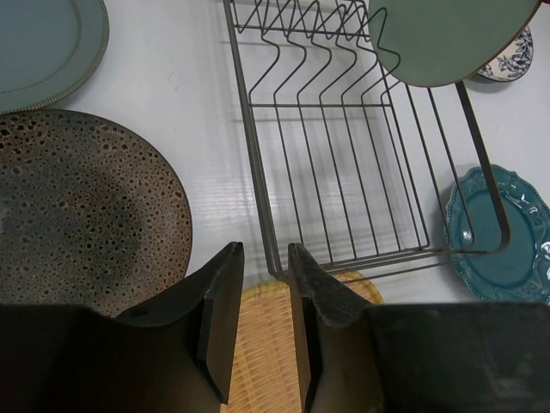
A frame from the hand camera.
How much distance separates the camera from the spot at [262, 344]? Roughly is fine. Reply in plain English.
The distance between the lens and the spot at [262, 344] is 335 millimeters.

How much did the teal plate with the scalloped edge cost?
Can't tell from the photo

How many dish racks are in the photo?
There is one dish rack.

Does the camera see point [278, 330] from a shorter distance than point [533, 166]? (yes/no)
Yes

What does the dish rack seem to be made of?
Metal wire

